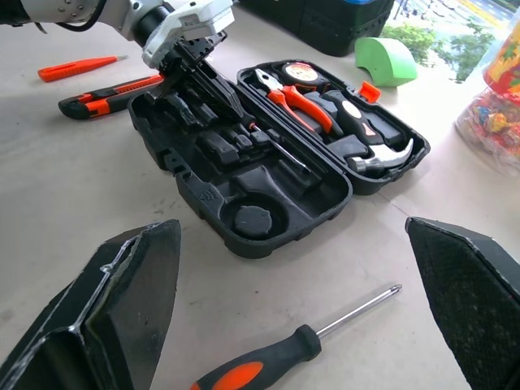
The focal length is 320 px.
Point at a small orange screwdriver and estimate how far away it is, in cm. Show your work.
Position in the image: (77, 68)
Edges: (39, 76), (121, 58)
Span in pixels = √((121 - 39)² + (76 - 58)²) = 84 px
Physical span ≈ 11.3 cm
Depth = focal length × physical span / span in pixels = 320 × 11.3 / 84 = 43.0 cm
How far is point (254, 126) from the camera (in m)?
0.354
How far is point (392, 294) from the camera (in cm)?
26.4
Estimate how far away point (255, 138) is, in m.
0.336
